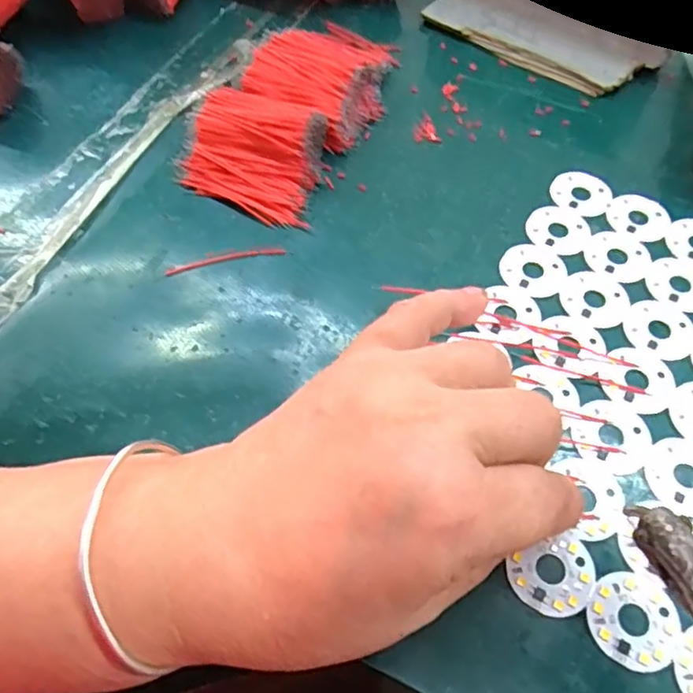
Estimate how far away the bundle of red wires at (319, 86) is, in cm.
35.5
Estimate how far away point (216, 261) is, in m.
0.29
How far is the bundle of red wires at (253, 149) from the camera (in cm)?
31.6
